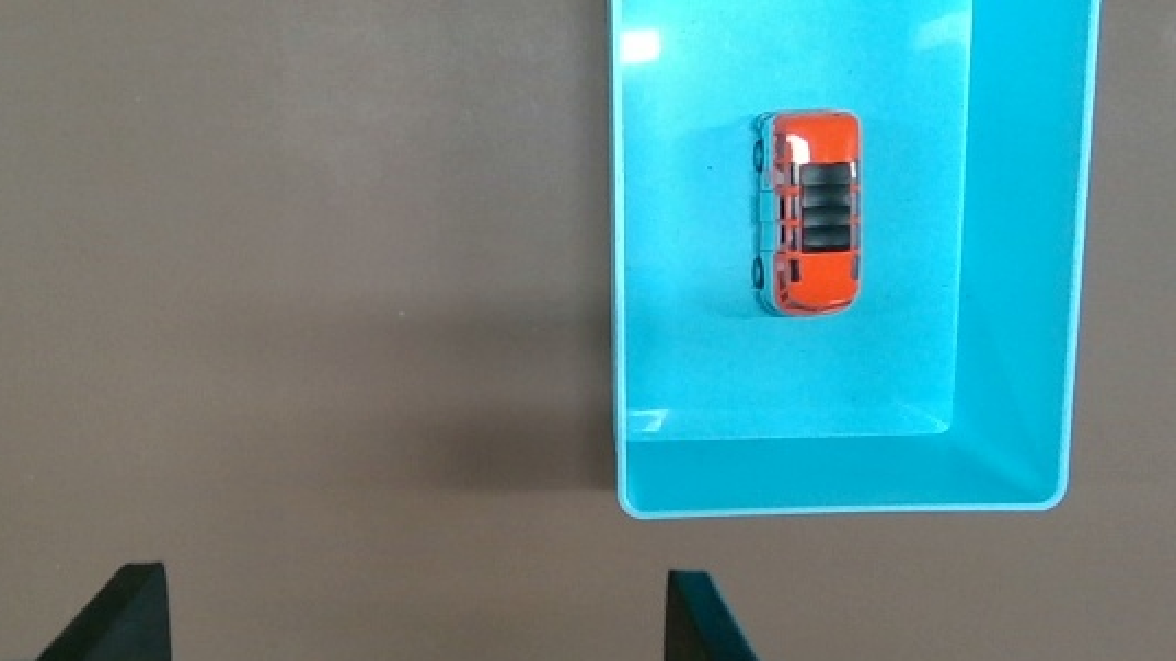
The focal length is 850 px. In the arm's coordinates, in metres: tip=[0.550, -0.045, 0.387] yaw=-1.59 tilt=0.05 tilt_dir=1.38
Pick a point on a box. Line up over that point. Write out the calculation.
Box: at (1012, 215)
Where the gripper would land: (487, 311)
Gap right in the picture ≈ 0.299 m
Gap up in the picture ≈ 0.060 m
Picture right, in the arm's axes = (cos(yaw), sin(yaw)) = (cos(-1.59), sin(-1.59)) = (-0.019, -1.000)
Picture up, in the arm's axes = (-sin(yaw), cos(yaw)) = (1.000, -0.019)
Move = gap right × picture right + gap up × picture up = 0.299 × (-0.019, -1.000) + 0.060 × (1.000, -0.019) = (0.054, -0.300) m
Goal = tip + move = (0.550, -0.045) + (0.054, -0.300) = (0.604, -0.345) m
Distance to move = √(0.054² + (-0.300)²) = 0.305 m
Already lined up (within 0.02 m)? 0.305 ≥ 0.02, so no
